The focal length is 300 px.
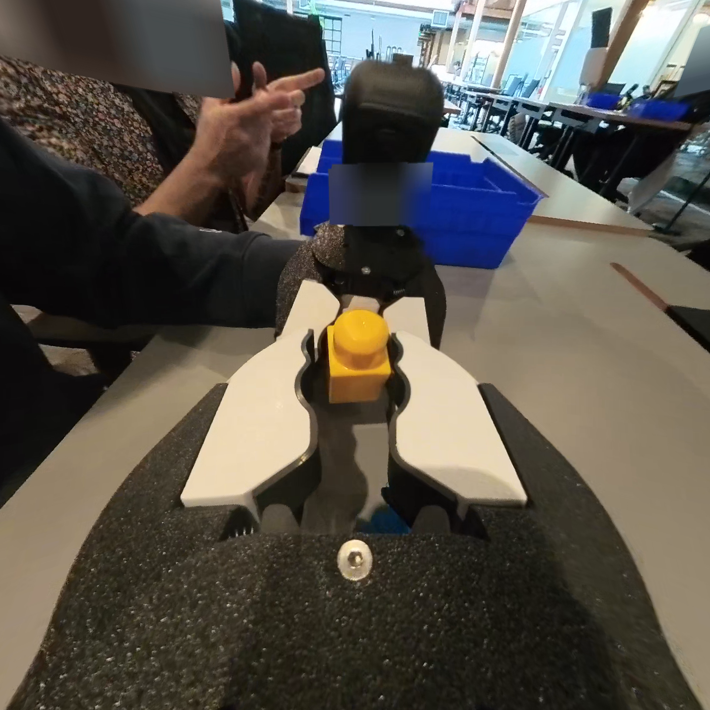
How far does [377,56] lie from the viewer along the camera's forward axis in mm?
4304

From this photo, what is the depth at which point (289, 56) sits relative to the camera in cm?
103.3

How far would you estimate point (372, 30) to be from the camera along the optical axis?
4.78m

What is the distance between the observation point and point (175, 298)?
0.906 ft

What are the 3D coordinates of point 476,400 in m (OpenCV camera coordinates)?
(0.035, 0.013, 0.086)

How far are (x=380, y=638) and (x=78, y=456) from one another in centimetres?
23.7

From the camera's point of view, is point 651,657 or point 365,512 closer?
point 651,657

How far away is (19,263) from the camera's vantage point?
8.71 inches

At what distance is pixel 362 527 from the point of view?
178 millimetres

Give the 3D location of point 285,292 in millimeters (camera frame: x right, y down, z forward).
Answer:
(-42, -38, 178)

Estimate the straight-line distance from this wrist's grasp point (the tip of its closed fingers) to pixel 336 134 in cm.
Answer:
113.7

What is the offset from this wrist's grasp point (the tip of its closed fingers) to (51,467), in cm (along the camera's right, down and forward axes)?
(-18.7, 8.0, 4.2)

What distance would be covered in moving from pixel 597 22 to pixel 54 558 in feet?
13.80

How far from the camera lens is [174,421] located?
0.21m

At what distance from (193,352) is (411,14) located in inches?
290.95

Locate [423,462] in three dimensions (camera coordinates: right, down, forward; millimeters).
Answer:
(16, 25, 68)

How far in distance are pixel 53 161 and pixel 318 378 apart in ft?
0.86

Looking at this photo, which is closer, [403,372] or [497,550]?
[497,550]

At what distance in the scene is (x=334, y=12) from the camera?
186.79 inches

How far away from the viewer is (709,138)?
11.666 ft

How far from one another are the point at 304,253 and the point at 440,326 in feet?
0.32

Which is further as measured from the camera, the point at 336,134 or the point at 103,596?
the point at 336,134

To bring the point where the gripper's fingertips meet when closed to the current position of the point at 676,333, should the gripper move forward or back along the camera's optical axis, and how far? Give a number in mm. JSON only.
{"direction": "forward", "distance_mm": 219}

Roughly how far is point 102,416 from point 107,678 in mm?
230

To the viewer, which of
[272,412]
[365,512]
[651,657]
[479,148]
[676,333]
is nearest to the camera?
[651,657]

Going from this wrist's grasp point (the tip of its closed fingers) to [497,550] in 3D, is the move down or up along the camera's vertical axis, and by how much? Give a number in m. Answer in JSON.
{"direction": "down", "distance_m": 0.043}

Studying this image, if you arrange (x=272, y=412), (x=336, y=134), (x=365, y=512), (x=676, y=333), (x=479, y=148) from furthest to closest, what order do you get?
1. (x=479, y=148)
2. (x=336, y=134)
3. (x=676, y=333)
4. (x=365, y=512)
5. (x=272, y=412)
